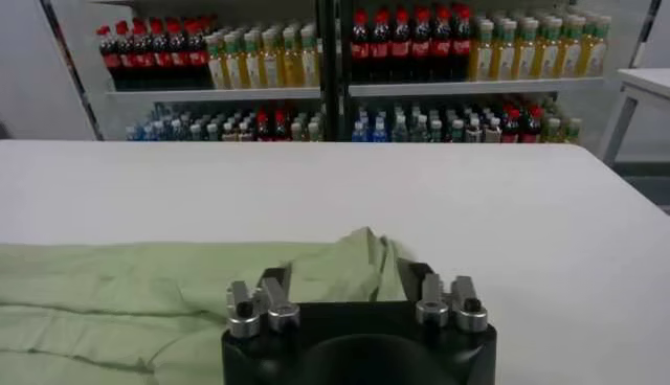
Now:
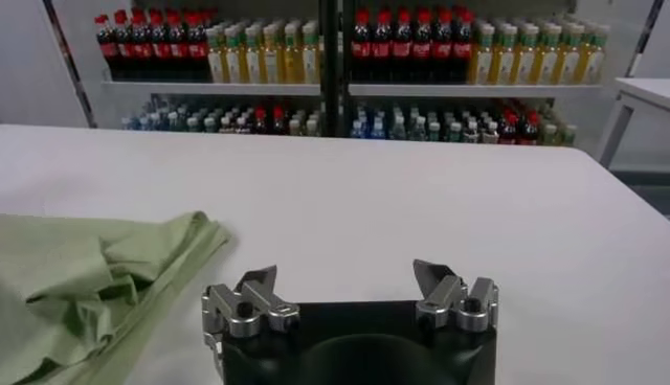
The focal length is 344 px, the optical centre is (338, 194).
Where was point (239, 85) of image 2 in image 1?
[240, 90]
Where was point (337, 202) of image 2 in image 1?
[335, 208]
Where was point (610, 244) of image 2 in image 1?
[609, 243]
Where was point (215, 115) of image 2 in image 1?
[217, 121]
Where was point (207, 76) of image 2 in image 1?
[209, 83]
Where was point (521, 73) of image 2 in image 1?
[522, 68]
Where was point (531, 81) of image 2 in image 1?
[532, 75]
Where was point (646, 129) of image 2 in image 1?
[654, 118]
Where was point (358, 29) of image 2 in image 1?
[356, 30]
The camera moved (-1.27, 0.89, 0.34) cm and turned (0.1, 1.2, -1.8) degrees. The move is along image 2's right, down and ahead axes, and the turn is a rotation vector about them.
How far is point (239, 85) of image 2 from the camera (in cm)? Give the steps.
Same point in image 1: (240, 90)
Lens distortion: small
With the camera's turn undone = (240, 90) rotated by (-0.1, -1.2, 1.8) degrees = (236, 87)
Parallax in x = 236 - 239 = -3 px, too small to triangulate
Depth ≈ 131.0 cm
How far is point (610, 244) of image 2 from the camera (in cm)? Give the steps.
Same point in image 1: (609, 243)
Lens distortion: small
With the camera's turn undone = (609, 243) rotated by (-0.1, -1.2, 1.8) degrees = (596, 251)
Parallax in x = 596 - 610 = -14 px
Pixels from centre = 596 - 338 = 258 px
Depth = (focal length × move right - pixels from centre × move ahead) / parallax = (344 × (-1.27) - 258 × 0.34) / (-14) = (-436.88 - 87.72) / (-14) = -524.6 / (-14) = 37.5 cm
